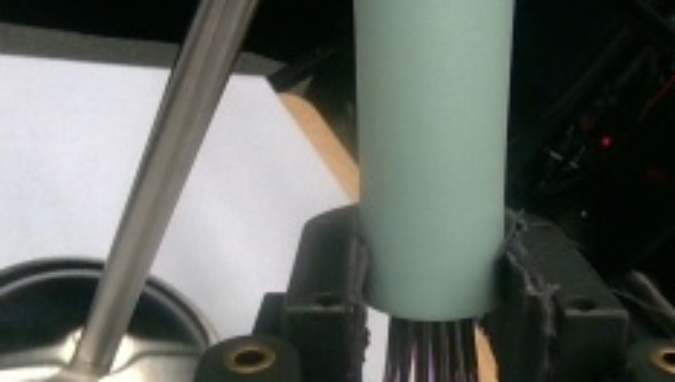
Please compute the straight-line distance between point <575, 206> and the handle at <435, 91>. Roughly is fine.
220 cm
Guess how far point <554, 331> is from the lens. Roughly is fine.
7 cm
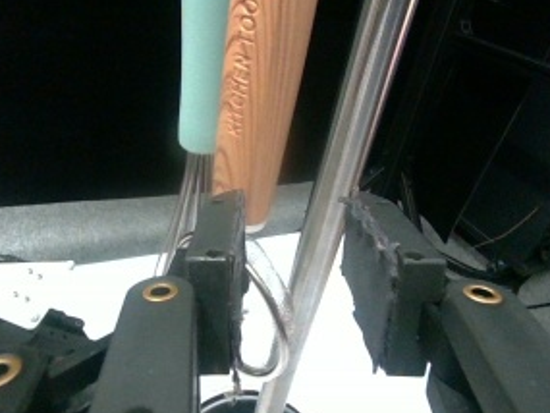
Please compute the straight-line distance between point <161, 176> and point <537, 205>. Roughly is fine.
126 cm
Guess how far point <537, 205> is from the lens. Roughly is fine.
142 cm
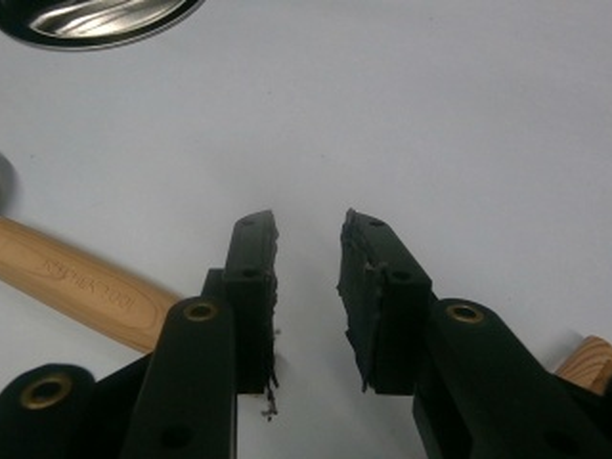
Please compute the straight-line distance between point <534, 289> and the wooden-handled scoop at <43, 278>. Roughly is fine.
18 cm
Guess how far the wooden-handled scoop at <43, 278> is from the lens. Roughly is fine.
14 cm
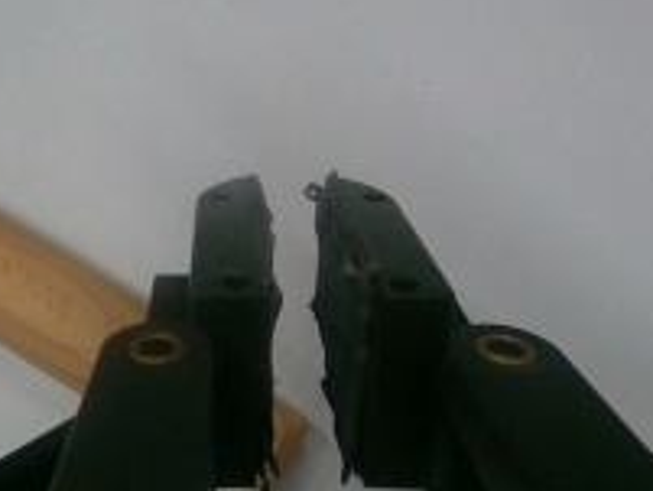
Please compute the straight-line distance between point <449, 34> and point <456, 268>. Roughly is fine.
7 cm
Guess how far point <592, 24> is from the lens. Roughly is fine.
20 cm
